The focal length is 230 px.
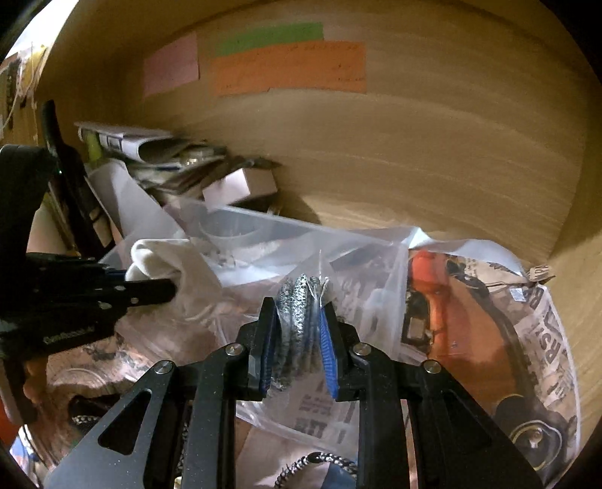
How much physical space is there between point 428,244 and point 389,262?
0.396ft

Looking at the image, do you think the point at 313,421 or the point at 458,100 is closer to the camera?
the point at 313,421

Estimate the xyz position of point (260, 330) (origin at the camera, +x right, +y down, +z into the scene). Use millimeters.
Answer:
(-14, 31, 85)

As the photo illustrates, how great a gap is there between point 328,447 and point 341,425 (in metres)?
0.021

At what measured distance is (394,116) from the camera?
0.683ft

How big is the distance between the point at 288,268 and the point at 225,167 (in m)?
0.142

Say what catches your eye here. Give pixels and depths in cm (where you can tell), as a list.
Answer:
- small box [241,184]: 25.6 cm
- dark bottle [72,181]

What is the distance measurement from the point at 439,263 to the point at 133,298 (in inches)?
13.43

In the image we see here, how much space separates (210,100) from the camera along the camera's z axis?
0.274 meters

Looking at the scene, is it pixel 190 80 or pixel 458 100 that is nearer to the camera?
pixel 458 100

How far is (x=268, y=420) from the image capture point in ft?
0.453

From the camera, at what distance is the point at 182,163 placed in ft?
0.798

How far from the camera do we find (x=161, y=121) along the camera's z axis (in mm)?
324

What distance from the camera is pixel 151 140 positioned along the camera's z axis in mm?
227

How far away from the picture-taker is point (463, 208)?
0.229 metres

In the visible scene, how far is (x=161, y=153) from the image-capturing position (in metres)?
0.257

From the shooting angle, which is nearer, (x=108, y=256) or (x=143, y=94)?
(x=108, y=256)

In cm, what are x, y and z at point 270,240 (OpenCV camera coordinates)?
(-2.8, -1.0, 25.8)
